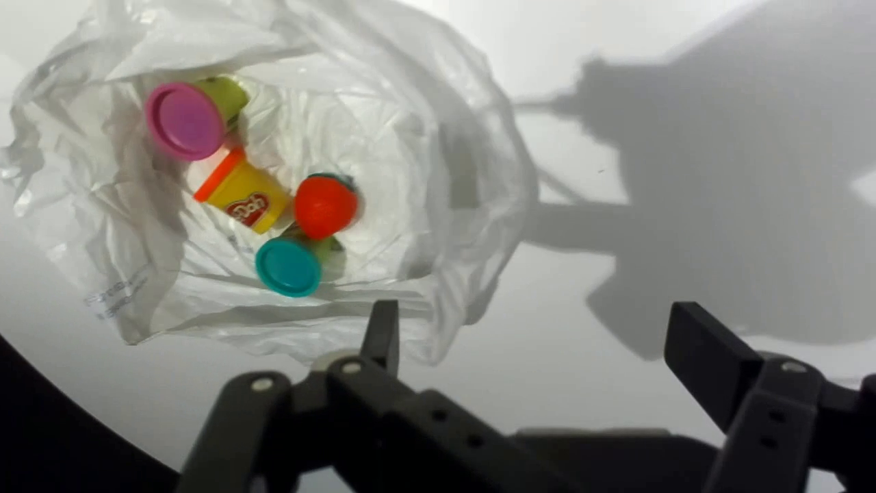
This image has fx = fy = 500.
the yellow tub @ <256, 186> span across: 0.057 m.
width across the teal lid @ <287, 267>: 0.052 m.
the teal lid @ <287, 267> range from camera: 0.378 m.
